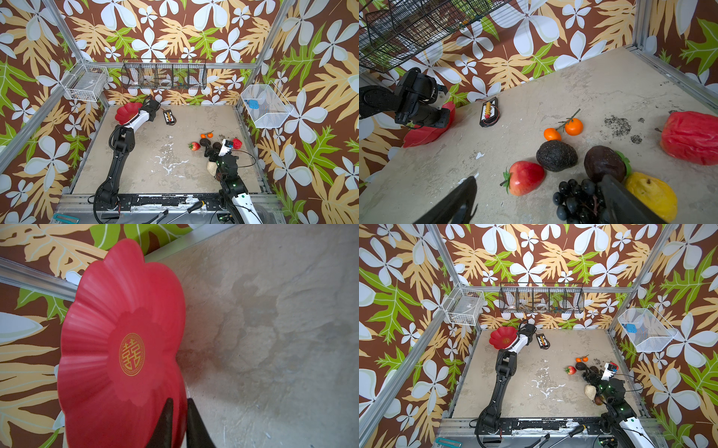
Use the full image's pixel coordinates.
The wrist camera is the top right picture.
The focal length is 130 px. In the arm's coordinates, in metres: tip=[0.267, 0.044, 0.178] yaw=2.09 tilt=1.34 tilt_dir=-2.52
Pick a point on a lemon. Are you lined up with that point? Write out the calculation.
Lemon: pixel (650, 193)
Going straight down, the gripper lands at: (573, 220)
Error right in the image ≈ 0.101 m
Error up in the image ≈ 0.015 m
Image right, in the arm's axes = (cos(yaw), sin(yaw)) = (cos(2.09), sin(2.09)) = (-0.496, 0.868)
Image up, in the arm's axes = (-sin(yaw), cos(yaw)) = (-0.868, -0.496)
Move = error right · image right + error up · image up = 0.101 · (-0.496, 0.868) + 0.015 · (-0.868, -0.496) = (-0.063, 0.080) m
Goal = tip + move = (0.267, 0.044) + (-0.063, 0.080) = (0.204, 0.124) m
Length of the move = √((-0.063)² + 0.080²) = 0.102 m
Lined up (within 0.02 m)? 0.102 ≥ 0.02, so no
